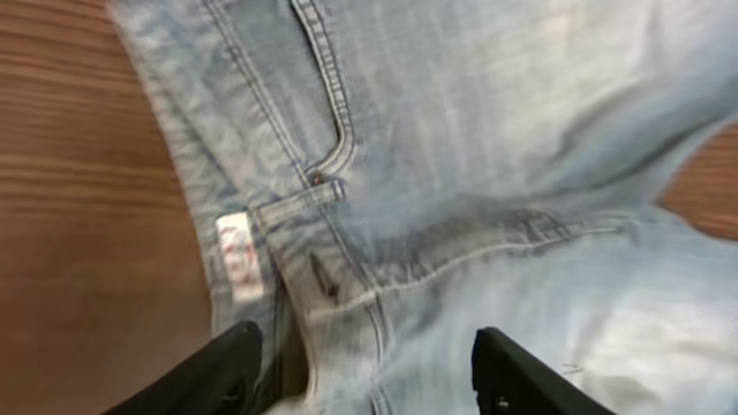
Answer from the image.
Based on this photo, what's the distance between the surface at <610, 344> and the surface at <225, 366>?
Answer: 36.1 cm.
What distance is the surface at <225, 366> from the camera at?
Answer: 7.3 cm.
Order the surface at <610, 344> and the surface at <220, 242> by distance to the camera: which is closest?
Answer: The surface at <220, 242>.
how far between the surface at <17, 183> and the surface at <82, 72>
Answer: 6.7 cm.
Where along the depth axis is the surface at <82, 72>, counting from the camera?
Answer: 19.6 cm.
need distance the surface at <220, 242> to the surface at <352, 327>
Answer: 10.0 cm.
